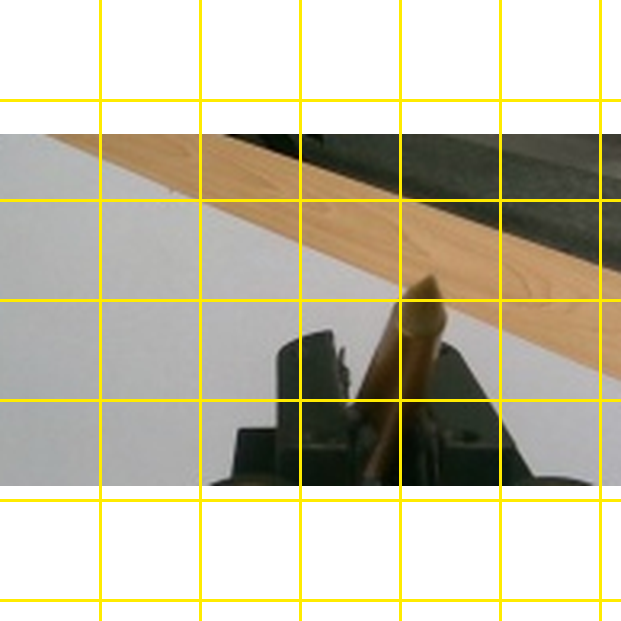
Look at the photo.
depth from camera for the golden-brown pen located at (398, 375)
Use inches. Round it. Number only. 3
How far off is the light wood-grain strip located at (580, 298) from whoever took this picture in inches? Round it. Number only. 16
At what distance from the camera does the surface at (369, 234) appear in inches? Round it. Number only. 18
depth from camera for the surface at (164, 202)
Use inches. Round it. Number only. 19
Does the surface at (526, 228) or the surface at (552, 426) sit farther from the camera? surface at (526, 228)
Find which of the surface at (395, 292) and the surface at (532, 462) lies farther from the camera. surface at (395, 292)
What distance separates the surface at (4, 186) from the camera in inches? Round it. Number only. 20
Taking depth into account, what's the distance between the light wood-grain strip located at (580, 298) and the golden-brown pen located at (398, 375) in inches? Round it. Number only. 14
